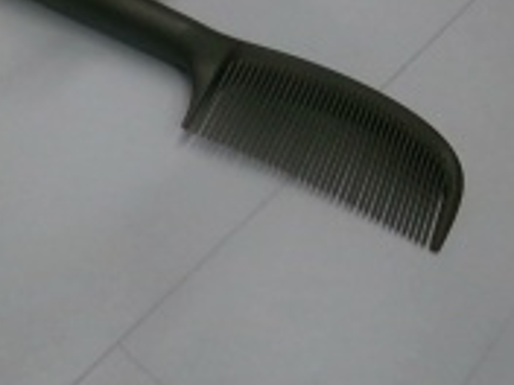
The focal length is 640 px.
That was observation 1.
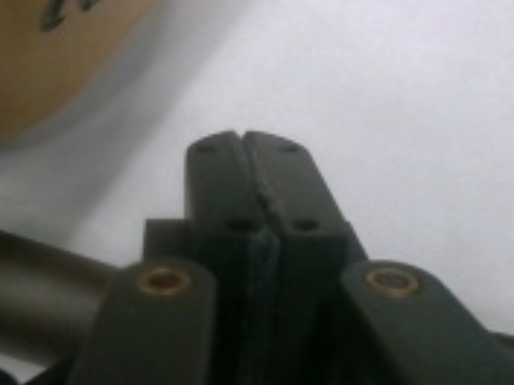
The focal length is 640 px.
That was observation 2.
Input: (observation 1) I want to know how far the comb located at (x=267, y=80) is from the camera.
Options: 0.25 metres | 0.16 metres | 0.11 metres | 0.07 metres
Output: 0.25 metres
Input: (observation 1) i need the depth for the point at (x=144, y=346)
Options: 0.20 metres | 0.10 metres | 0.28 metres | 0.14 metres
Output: 0.20 metres
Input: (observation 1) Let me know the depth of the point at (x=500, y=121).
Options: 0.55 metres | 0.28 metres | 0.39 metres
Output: 0.28 metres
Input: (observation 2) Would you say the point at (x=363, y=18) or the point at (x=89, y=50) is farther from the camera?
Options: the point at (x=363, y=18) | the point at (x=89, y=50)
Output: the point at (x=363, y=18)
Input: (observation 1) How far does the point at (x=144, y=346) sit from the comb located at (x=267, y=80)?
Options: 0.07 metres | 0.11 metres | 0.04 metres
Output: 0.11 metres
